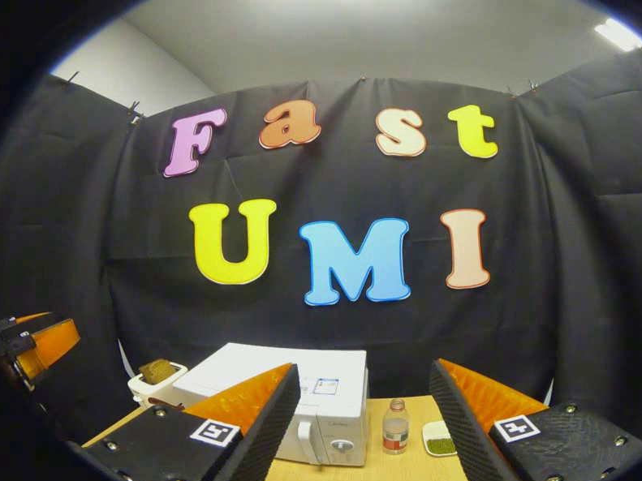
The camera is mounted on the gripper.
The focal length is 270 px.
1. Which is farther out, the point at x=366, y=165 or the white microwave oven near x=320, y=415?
point at x=366, y=165
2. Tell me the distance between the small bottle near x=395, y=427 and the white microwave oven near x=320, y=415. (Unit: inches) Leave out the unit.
7.3
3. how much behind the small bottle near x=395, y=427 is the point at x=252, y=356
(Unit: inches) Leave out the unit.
7.9
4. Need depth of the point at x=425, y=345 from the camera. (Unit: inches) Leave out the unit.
30.3
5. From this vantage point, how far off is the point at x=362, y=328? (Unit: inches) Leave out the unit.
31.8
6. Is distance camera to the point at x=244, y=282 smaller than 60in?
Yes.
